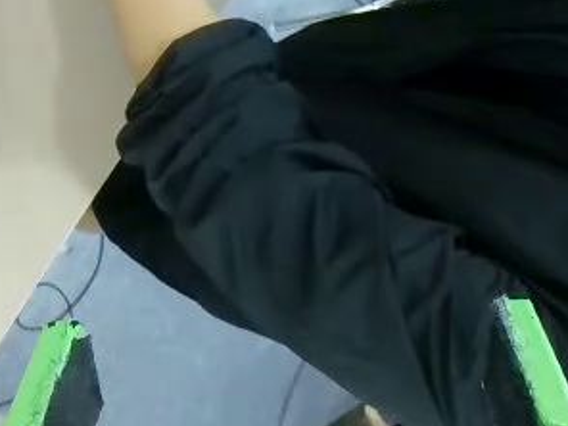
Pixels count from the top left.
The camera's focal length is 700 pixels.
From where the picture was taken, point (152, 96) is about 17.2 in away.
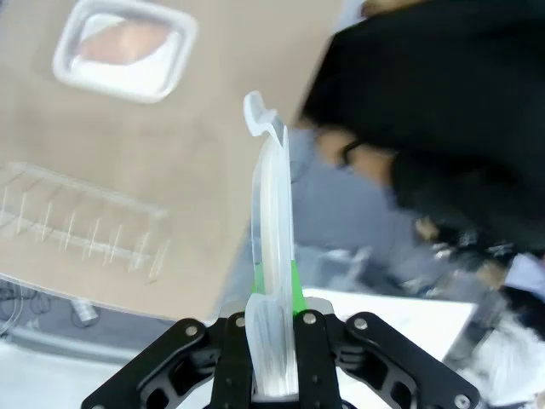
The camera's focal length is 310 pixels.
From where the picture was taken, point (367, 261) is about 79.9 in away.
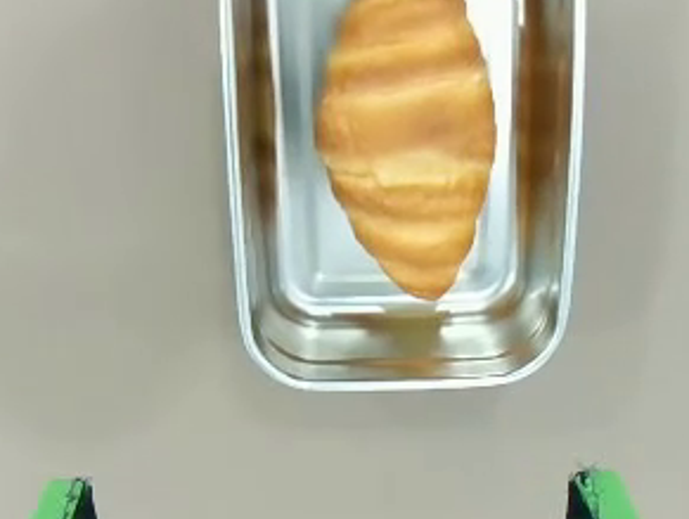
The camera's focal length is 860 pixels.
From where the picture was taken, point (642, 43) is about 13.4 in away.
